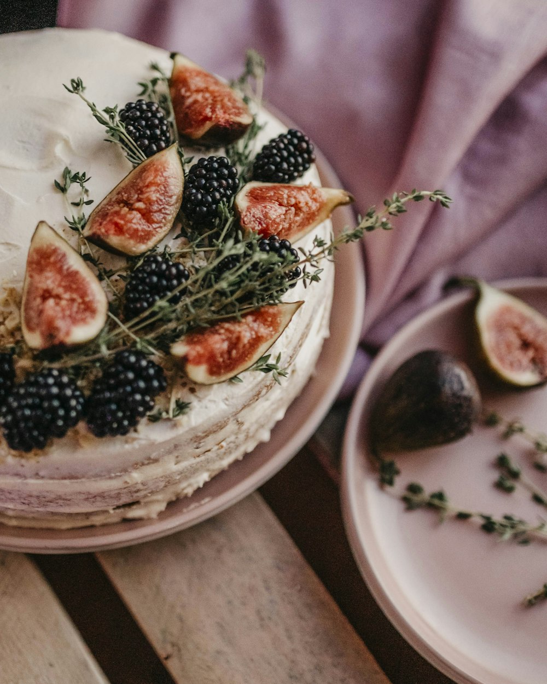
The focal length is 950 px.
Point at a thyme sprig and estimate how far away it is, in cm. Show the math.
Location: (229, 284)
Edges: (54, 363), (440, 191)
Size in pixels = sqrt((440 - 54)**2 + (363 - 191)**2) = 423 px
Real size ~ 14.7 cm
Distance from the camera = focal length * real size / size in pixels = 950 * 14.7 / 423 = 33.0 cm
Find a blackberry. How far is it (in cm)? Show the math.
Location: (123, 393)
Edges: (94, 434), (149, 360)
Size in pixels = sqrt((149 - 94)**2 + (434 - 360)**2) = 92 px
Real size ~ 3.1 cm
Distance from the camera = focal length * real size / size in pixels = 950 * 3.1 / 92 = 32.0 cm
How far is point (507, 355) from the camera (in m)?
0.441
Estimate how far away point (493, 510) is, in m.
0.426
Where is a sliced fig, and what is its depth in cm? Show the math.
Location: (232, 342)
Edges: (185, 367), (301, 303)
Size in pixels = sqrt((301 - 185)**2 + (367 - 303)**2) = 132 px
Real size ~ 4.7 cm
Distance from the camera = focal length * real size / size in pixels = 950 * 4.7 / 132 = 33.8 cm
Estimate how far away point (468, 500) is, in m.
0.428
